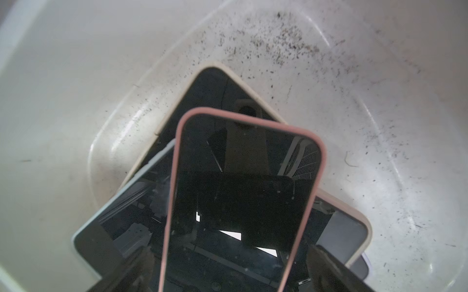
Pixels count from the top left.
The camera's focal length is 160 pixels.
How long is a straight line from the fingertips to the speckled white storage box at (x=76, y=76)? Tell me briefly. Close to 19.2 centimetres.
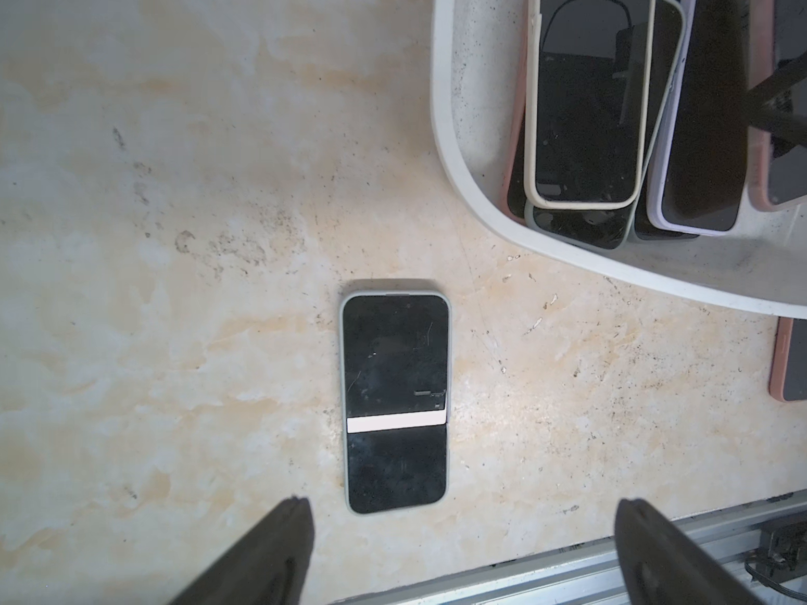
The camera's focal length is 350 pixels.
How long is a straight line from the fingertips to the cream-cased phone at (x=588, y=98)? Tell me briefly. Close to 21.1 centimetres.
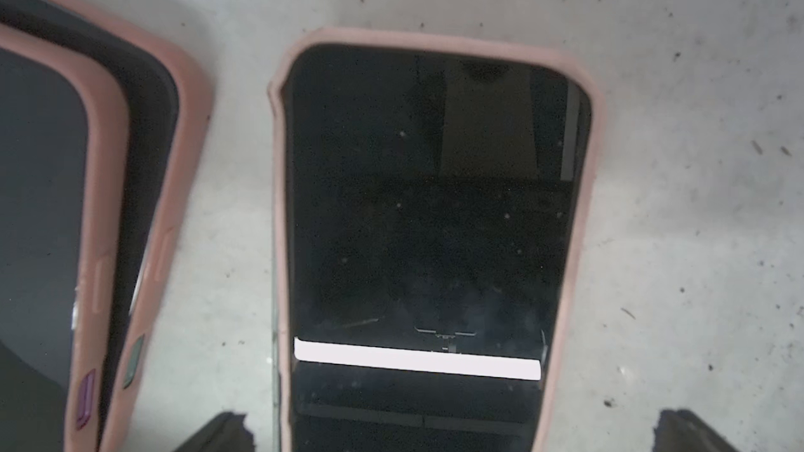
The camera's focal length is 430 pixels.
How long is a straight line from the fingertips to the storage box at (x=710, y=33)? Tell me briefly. Close to 10.6 centimetres.
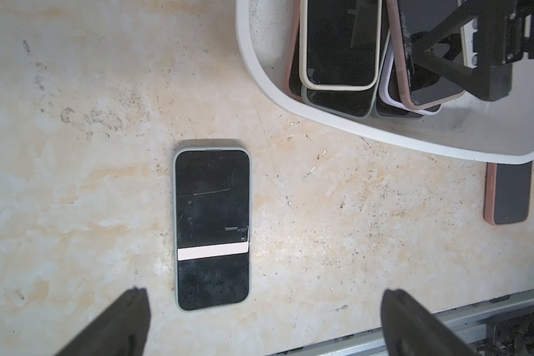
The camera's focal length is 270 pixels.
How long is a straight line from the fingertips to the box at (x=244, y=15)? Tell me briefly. Close to 15.6 centimetres.
